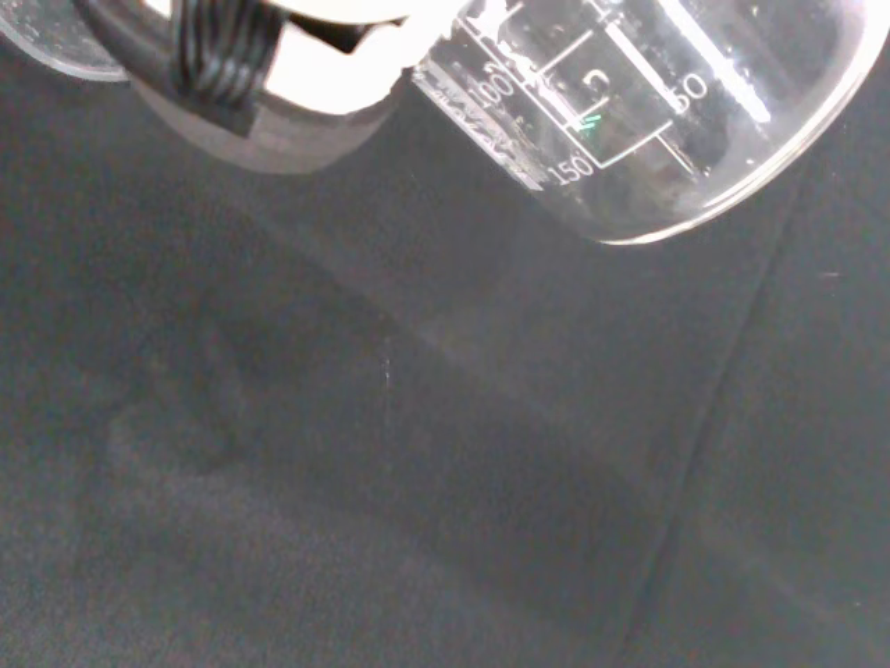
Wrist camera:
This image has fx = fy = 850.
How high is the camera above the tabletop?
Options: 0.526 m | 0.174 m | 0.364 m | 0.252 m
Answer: 0.252 m
